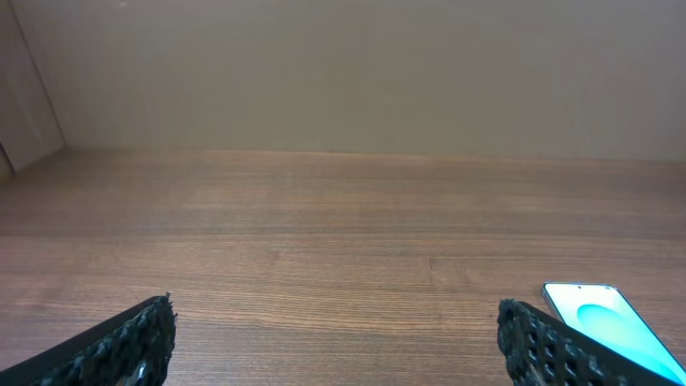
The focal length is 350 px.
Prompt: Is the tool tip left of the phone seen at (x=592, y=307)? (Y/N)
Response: Y

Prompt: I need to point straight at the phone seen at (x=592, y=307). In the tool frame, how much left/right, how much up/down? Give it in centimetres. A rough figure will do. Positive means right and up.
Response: (23, -16)

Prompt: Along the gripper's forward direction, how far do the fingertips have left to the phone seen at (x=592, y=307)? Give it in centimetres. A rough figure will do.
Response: 17

